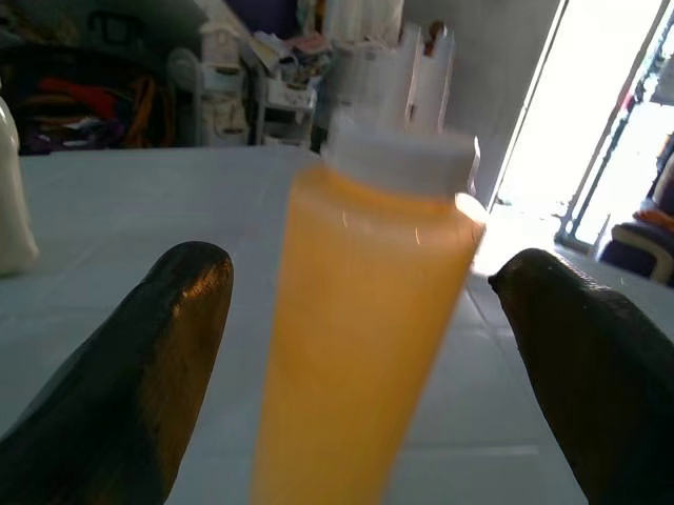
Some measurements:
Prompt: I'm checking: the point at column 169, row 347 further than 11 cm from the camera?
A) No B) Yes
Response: A)

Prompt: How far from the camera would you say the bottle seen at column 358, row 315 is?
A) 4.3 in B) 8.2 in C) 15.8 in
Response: A)

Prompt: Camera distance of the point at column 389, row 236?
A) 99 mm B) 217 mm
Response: A)

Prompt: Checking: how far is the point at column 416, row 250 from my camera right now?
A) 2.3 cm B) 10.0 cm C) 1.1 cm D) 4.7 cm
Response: B)

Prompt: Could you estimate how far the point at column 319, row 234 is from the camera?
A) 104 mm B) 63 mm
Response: A)

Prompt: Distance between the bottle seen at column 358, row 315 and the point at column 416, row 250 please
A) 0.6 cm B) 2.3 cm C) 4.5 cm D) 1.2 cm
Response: B)

